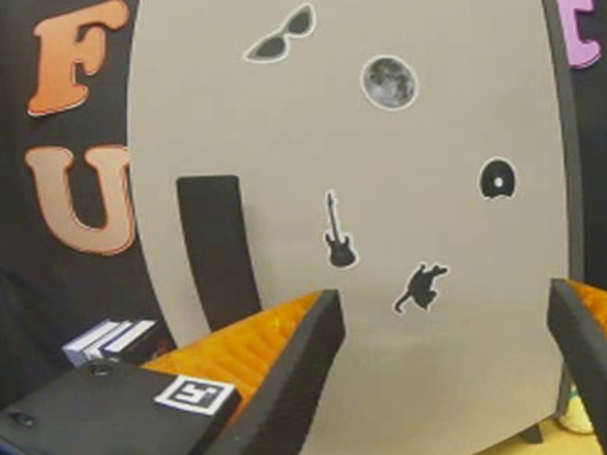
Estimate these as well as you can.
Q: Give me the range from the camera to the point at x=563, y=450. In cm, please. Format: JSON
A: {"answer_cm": 48.1}
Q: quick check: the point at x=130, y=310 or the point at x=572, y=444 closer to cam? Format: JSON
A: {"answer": "point at x=572, y=444"}
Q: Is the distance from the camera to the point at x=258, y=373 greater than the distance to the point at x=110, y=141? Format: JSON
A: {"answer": false}
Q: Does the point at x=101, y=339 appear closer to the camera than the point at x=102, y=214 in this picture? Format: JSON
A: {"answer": true}
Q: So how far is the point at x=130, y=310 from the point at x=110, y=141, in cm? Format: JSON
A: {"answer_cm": 43.0}
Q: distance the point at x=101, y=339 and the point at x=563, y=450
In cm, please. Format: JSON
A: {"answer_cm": 69.7}
